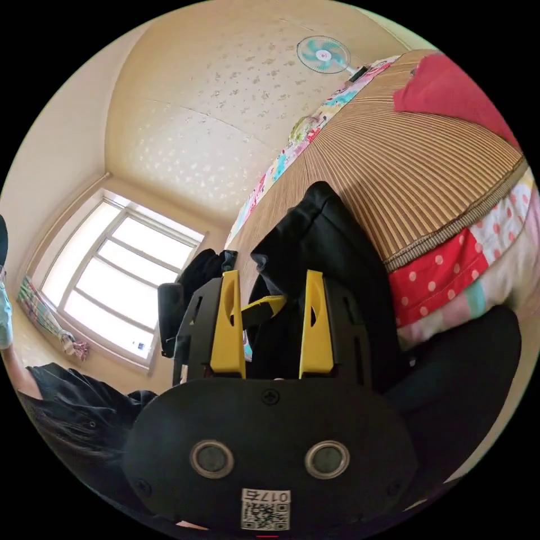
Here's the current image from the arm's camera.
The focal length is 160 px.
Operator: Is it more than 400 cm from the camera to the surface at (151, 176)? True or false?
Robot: false
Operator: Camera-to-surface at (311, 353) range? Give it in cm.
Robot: 6.4 cm
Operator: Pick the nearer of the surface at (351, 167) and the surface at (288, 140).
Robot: the surface at (351, 167)
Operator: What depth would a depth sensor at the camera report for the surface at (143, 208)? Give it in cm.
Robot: 159.1 cm
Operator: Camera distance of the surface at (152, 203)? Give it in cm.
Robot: 163.9 cm
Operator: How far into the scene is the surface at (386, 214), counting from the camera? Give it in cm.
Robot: 13.3 cm
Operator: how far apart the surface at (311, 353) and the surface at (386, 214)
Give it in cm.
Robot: 16.0 cm
